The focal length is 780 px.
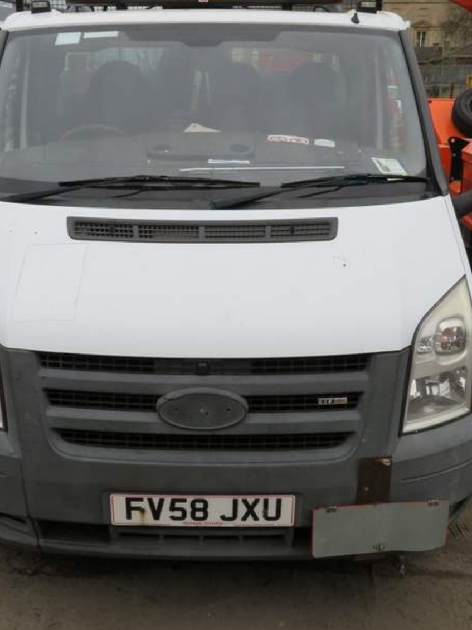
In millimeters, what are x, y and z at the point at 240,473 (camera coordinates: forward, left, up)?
(2596, -12, -517)

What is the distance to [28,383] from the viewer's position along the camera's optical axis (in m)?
2.57

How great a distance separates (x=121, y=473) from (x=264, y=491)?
1.57 ft

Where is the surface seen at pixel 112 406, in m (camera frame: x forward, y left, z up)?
(2.59, 0.41, -0.30)

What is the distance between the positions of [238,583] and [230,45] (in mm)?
2356

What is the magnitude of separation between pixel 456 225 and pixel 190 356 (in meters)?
1.31

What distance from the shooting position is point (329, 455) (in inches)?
104

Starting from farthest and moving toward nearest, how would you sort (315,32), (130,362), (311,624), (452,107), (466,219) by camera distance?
(452,107) → (466,219) → (315,32) → (311,624) → (130,362)

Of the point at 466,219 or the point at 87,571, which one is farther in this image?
the point at 466,219

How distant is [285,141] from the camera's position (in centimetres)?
338

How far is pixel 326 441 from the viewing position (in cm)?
267

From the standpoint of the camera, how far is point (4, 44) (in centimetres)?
355

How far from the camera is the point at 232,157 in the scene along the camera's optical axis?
3.30m

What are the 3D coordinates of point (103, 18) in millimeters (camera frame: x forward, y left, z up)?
(3586, 624, 1402)

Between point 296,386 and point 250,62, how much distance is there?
170 cm

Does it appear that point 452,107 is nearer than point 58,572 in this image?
No

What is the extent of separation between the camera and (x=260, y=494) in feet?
8.63

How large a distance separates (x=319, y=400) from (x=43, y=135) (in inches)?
67.9

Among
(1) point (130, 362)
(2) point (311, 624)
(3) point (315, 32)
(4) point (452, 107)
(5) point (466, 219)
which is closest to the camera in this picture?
(1) point (130, 362)

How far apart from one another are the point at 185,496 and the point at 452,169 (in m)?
4.47

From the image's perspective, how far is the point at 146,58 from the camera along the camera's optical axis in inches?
139

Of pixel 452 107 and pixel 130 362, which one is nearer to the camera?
pixel 130 362

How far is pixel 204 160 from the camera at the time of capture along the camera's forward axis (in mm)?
3263
